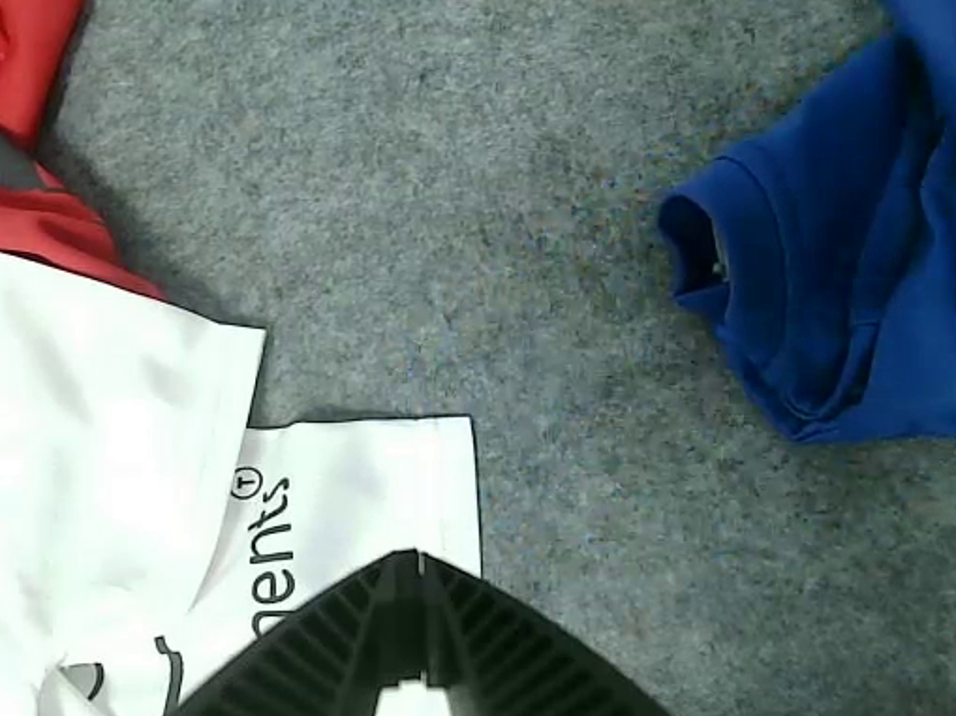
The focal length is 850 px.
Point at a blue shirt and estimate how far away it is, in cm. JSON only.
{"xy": [868, 297], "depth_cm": 24.4}
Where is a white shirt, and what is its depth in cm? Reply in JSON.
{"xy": [44, 487], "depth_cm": 25.9}
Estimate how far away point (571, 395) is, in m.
0.273
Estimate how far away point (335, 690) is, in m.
0.100
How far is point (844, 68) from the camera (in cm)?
24.8
